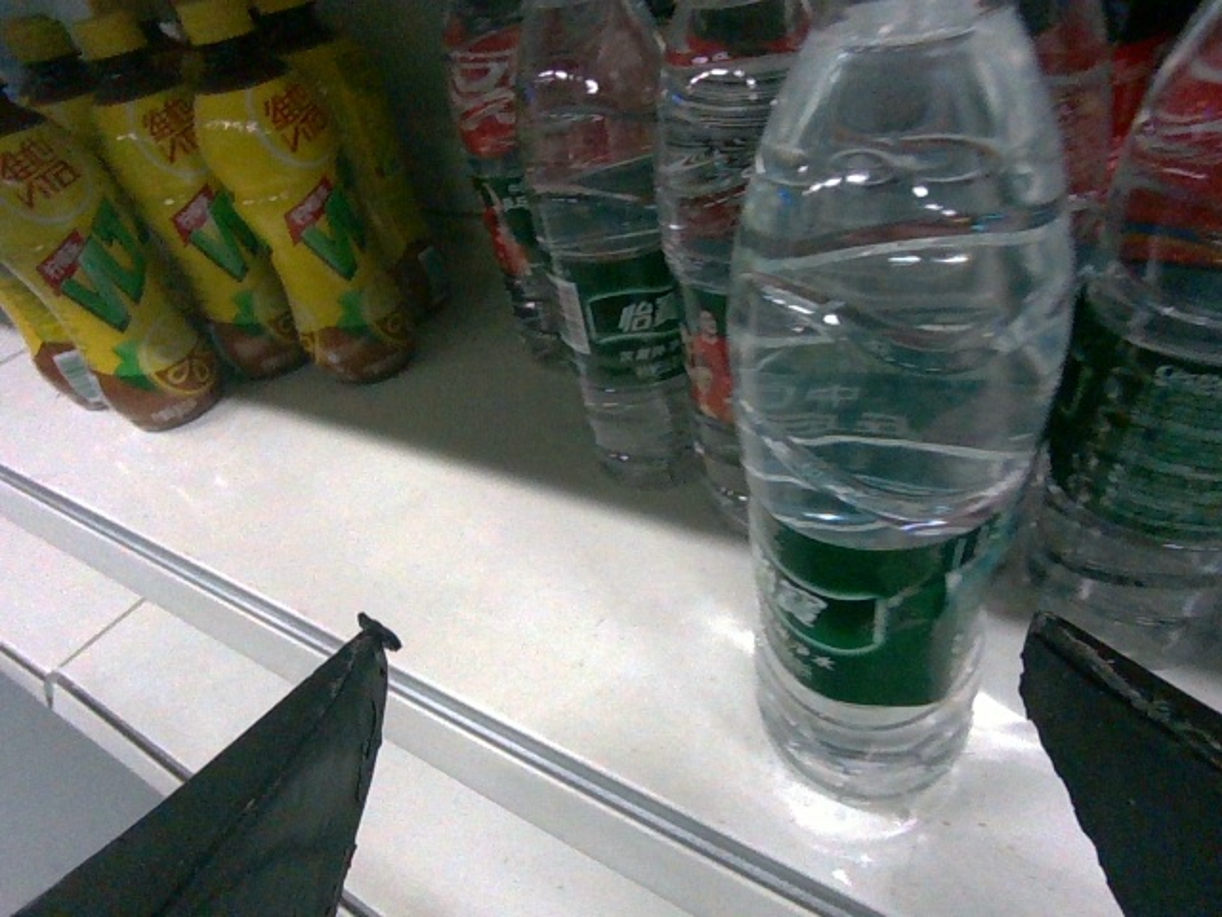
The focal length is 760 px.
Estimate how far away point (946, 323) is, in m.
0.123
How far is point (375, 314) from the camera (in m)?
0.441
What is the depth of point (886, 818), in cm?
22.5
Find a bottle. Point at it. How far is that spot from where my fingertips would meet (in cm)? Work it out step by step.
Where the fingertips would meet: pixel (691, 647), depth: about 10.1 cm
Bottle: pixel (902, 291), depth: about 12.3 cm
Forward = object depth - fingertip depth = 12.3 - 10.1 = 2.2 cm
Right of the fingertips: about 3.6 cm
Down from the fingertips: about -5.3 cm
Total distance = sqrt(forward^2 + right^2 + down^2) = sqrt(2.2^2 + 3.6^2 + (-5.3)^2) = 6.8 cm
